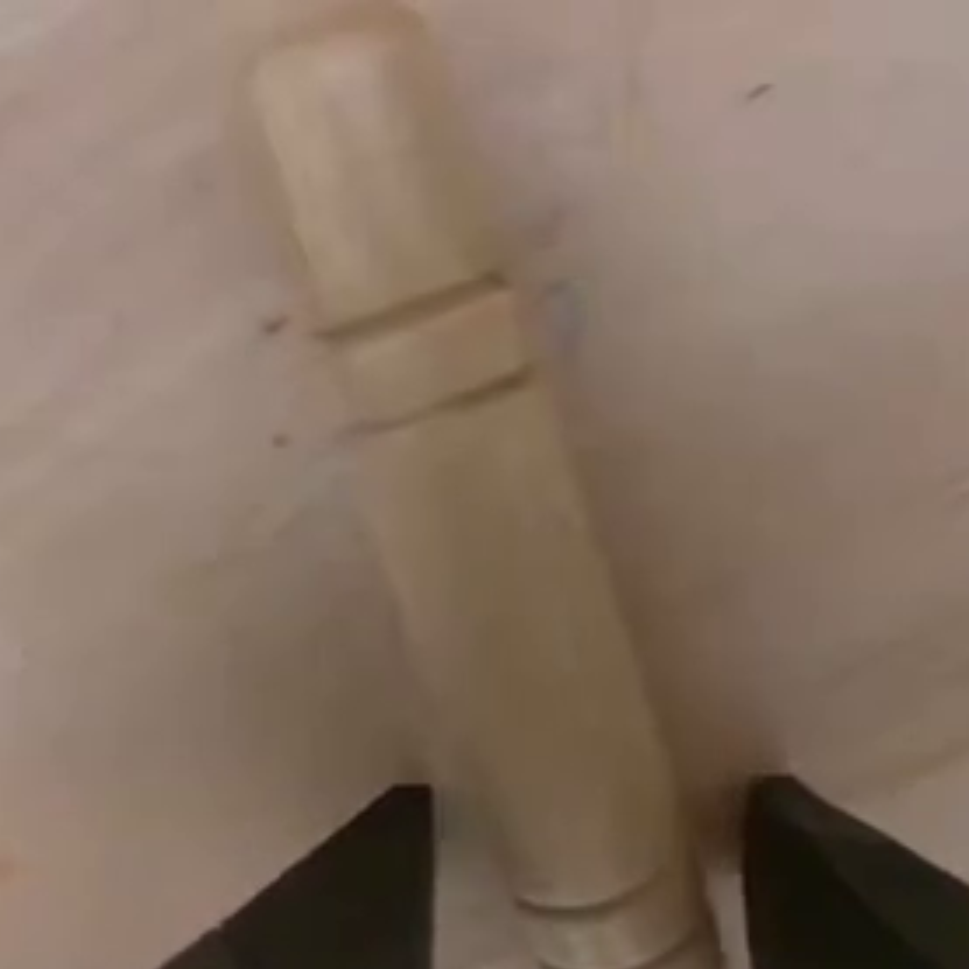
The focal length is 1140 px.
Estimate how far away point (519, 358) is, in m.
0.086
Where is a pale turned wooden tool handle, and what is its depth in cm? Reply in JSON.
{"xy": [470, 494], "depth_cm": 8.7}
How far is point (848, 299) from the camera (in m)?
0.096
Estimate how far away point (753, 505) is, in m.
0.101
